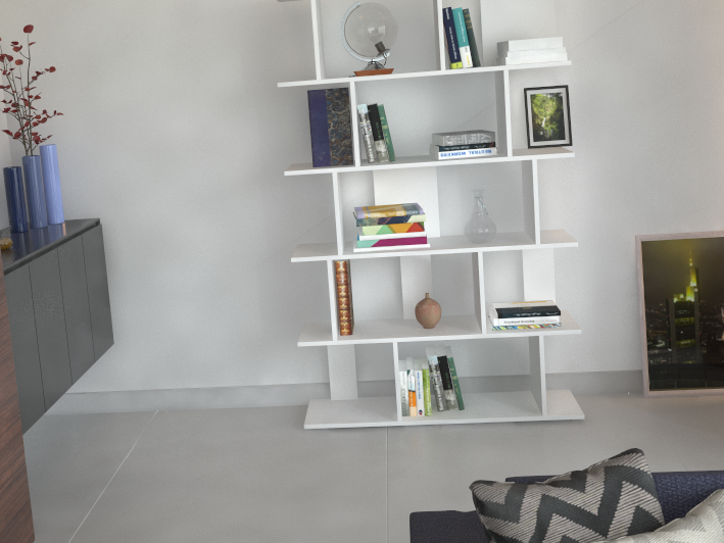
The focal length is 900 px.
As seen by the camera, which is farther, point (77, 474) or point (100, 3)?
point (100, 3)

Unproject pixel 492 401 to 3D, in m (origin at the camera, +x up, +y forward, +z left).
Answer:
(-0.56, 4.01, -0.56)

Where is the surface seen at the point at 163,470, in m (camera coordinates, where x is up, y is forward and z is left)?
(-0.77, 3.55, 0.77)

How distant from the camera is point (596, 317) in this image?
13.3 feet

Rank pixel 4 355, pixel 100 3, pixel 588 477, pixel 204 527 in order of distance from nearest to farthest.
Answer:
pixel 588 477 → pixel 4 355 → pixel 204 527 → pixel 100 3

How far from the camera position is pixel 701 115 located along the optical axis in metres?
3.84

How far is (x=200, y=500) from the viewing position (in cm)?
329

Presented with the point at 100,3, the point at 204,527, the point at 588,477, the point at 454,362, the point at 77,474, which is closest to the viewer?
the point at 588,477

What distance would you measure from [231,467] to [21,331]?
0.98 metres

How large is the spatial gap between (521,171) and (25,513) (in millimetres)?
2361

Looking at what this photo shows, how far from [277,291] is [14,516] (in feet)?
5.02

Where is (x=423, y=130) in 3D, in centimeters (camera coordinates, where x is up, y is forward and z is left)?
(61, 388, -26)

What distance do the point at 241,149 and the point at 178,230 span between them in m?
0.47

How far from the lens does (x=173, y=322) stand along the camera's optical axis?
4.10m

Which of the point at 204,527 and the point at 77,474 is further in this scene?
the point at 77,474

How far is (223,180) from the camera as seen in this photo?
13.0 feet

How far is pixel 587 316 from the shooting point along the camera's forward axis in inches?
159

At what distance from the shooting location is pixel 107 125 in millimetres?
3906

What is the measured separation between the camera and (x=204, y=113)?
3.89 meters

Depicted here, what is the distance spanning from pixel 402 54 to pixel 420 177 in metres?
0.53

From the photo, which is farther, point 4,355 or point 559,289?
point 559,289

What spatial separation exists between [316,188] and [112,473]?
1.44m

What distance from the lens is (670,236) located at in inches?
155
